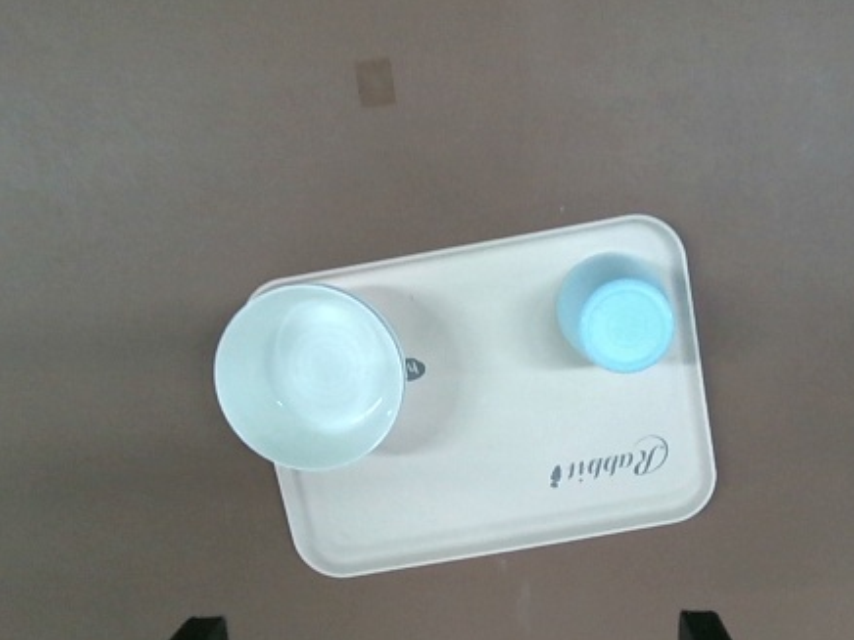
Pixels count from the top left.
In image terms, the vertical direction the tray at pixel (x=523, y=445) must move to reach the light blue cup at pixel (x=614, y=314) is up.
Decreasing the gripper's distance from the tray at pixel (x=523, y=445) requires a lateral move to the right.
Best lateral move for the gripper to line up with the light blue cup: right.
